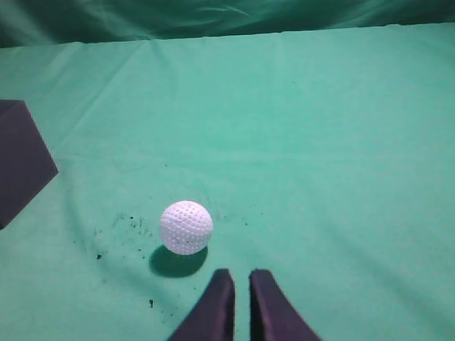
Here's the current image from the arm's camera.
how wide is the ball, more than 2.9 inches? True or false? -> False.
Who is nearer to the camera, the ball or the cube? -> ball
